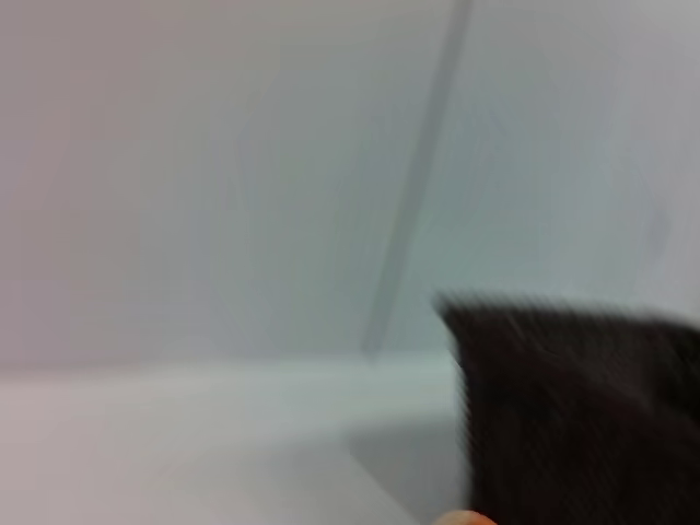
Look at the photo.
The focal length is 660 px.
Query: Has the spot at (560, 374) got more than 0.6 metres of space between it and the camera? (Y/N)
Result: N.
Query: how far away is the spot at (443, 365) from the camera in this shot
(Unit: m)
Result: 0.66
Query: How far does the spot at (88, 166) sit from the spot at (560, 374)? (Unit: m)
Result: 0.31
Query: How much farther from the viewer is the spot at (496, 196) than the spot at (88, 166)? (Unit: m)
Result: 0.19
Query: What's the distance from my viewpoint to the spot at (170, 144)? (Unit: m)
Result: 0.44
